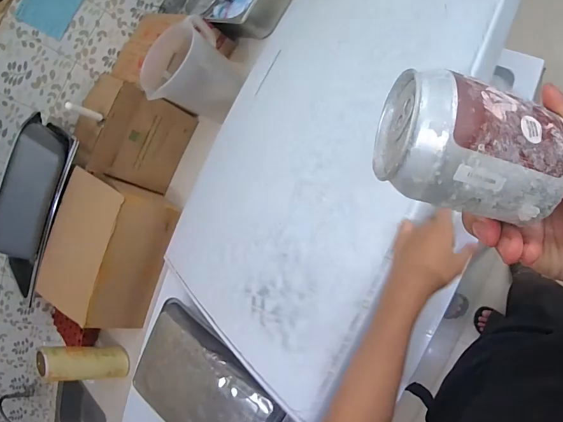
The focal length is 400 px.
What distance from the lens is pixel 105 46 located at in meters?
1.171

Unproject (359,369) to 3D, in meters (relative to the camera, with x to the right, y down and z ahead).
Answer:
(0.083, 0.182, 0.420)

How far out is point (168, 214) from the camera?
1.082 metres

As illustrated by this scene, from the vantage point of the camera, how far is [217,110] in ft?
3.721

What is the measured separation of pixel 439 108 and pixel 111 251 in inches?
38.82

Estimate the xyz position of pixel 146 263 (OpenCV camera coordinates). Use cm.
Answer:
(-39.0, 14.8, 107.7)

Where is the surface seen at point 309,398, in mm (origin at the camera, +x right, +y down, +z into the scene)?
(30, 273, 529)

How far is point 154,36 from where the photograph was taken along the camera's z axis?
1.145m

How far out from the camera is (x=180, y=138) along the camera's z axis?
1.144 meters

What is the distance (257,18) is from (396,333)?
0.929 metres

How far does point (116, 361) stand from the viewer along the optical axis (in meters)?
1.076

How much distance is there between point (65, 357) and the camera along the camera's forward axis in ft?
3.087

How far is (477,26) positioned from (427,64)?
102mm

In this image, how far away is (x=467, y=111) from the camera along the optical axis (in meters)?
0.146

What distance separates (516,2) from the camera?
49.0 centimetres
